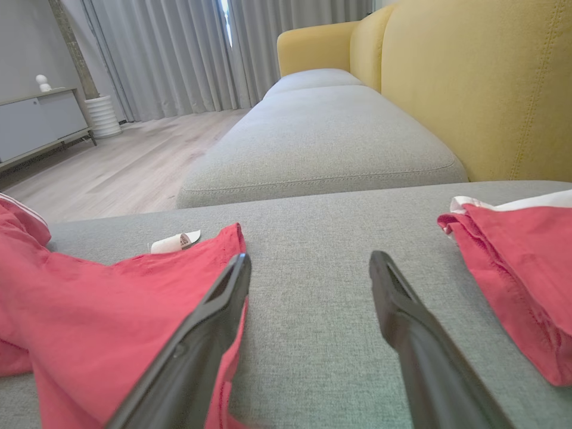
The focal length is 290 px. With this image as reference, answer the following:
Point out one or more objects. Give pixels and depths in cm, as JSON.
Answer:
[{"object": "yellow backrest", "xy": [519, 89], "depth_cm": 42.3}]

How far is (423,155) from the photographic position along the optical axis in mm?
531

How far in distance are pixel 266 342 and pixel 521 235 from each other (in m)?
0.180

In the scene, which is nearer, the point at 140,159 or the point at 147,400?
the point at 147,400

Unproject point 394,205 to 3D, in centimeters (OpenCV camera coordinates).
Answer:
(11.7, -0.9, 31.0)

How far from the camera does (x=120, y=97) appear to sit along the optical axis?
3.611m

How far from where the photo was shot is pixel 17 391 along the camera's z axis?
165 mm

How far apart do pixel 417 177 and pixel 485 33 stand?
10.68 inches

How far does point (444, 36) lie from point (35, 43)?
130.93 inches

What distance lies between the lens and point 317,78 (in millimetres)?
1808

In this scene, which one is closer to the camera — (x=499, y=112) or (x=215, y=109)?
(x=499, y=112)

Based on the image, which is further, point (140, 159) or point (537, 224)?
point (140, 159)

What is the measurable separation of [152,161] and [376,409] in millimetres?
2171

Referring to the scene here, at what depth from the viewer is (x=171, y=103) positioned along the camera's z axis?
3.609 metres

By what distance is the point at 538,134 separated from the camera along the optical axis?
1.382 ft

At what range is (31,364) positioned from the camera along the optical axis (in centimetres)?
17.6

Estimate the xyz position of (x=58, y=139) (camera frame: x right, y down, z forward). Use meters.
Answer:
(-1.756, -0.578, 2.390)

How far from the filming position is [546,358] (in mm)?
133
